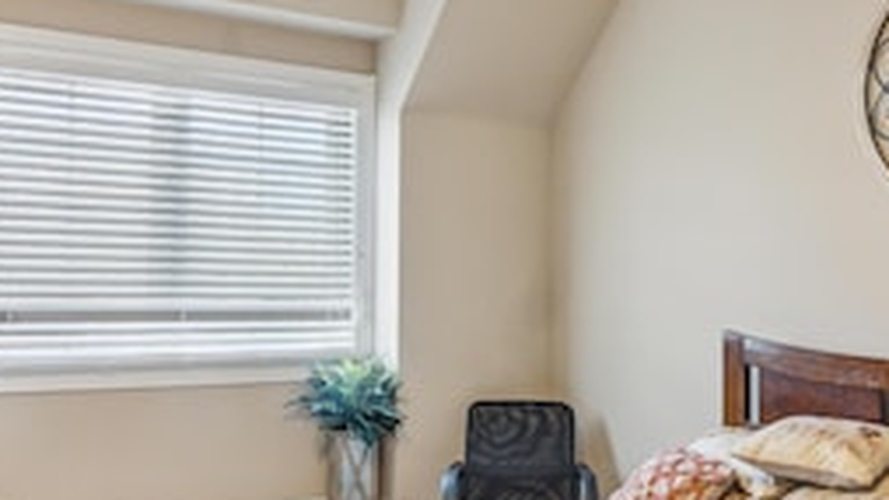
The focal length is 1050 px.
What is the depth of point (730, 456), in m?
3.068
